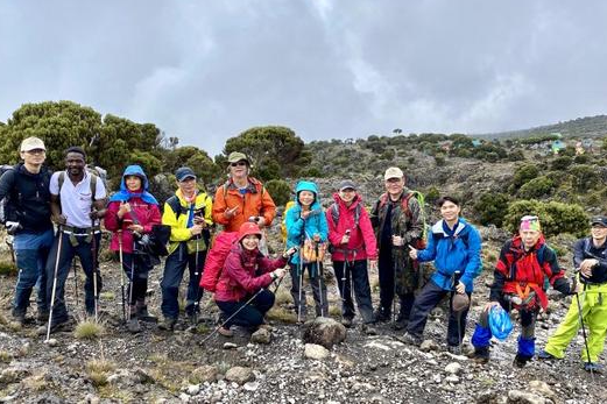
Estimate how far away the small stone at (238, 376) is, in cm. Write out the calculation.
Opposite edges: (225, 372), (255, 377)
Real span ≈ 34.1 cm
Span in pixels = √((255 − 225)² + (377 − 372)²) = 30 px
Focal length ≈ 490 px
Distance = focal length × real span / span in pixels = 490 × 34.1 / 30 = 557.0 cm
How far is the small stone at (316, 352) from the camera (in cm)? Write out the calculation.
Opposite edges: (303, 349), (329, 354)
Real span ≈ 32.3 cm
Span in pixels = √((329 − 303)² + (354 − 349)²) = 26 px
Distance = focal length × real span / span in pixels = 490 × 32.3 / 26 = 608.7 cm
